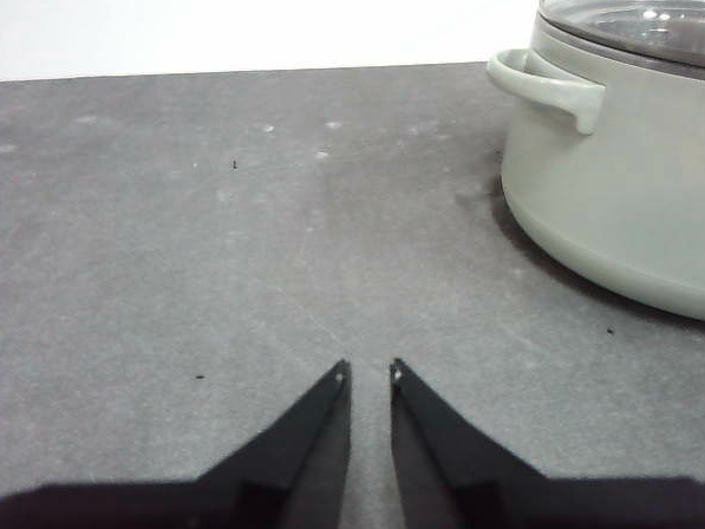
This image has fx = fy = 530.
If you stretched a string from the surface at 128,45 straight to the surface at 633,413, how long would it be? Tell me briefly.
Answer: Around 0.677 meters.
the depth at the pot at 645,197? Tell me briefly.
Answer: Roughly 0.251 meters from the viewpoint.
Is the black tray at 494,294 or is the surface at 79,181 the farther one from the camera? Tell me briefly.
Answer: I don't see a black tray.
